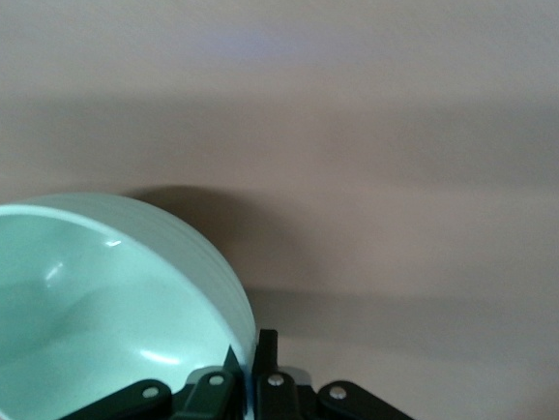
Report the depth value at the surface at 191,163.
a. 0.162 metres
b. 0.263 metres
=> a.
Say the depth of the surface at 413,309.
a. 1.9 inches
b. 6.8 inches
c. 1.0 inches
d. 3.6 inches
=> b.
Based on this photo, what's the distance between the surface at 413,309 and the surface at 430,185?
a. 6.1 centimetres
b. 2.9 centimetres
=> a.
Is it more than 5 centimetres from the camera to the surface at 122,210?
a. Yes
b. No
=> a.
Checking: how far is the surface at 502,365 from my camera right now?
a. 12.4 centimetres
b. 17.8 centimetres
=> b.
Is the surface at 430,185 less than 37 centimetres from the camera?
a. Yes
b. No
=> a.
